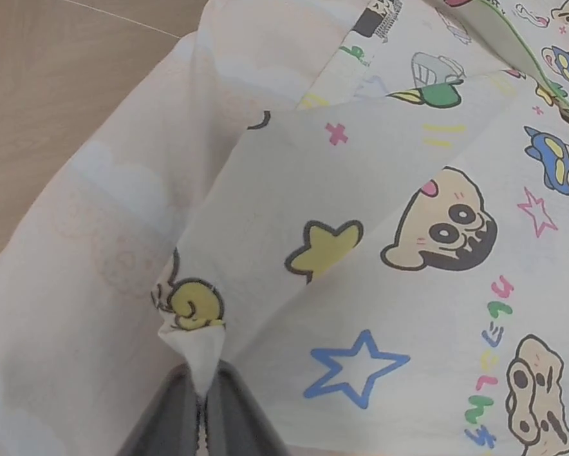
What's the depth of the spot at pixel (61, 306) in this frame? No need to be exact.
~0.09 meters
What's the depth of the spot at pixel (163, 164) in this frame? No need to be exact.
~0.11 meters
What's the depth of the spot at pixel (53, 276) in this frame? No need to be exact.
~0.09 meters
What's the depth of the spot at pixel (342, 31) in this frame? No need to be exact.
~0.16 meters
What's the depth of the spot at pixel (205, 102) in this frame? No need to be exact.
~0.12 meters
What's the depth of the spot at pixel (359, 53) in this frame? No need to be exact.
~0.15 meters
